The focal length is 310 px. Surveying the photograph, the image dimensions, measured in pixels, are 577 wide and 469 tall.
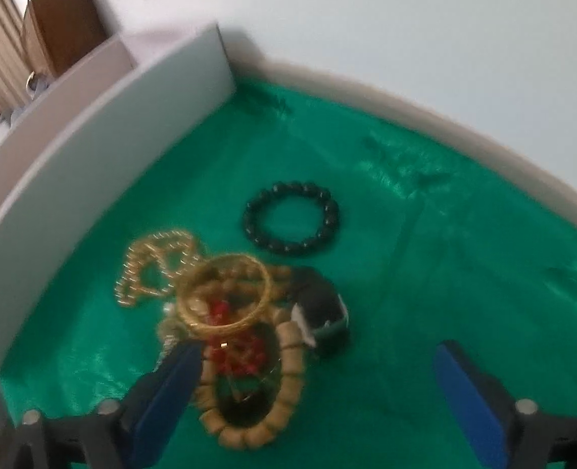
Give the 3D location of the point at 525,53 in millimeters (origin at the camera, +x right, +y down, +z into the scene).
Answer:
(144, -118, 127)

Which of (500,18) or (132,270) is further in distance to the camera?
(132,270)

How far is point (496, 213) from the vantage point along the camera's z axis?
0.616 feet

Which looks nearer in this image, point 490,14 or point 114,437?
point 114,437

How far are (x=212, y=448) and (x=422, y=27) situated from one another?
32.1 centimetres

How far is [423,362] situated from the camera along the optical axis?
0.547 ft

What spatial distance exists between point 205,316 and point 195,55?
0.267 metres

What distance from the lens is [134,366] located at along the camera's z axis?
0.664 feet

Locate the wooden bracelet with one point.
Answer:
(267,408)

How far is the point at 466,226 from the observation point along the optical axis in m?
0.199

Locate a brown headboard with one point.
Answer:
(65, 24)

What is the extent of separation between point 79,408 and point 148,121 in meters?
0.283

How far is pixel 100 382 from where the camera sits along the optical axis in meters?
0.199

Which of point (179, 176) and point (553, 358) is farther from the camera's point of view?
point (179, 176)

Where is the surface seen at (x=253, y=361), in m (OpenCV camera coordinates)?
(-0.023, 0.079, 0.182)

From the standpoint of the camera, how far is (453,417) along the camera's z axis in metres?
0.144

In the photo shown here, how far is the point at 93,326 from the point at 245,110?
10.75 inches

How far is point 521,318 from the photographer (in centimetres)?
16.1

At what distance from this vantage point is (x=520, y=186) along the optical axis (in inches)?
7.18
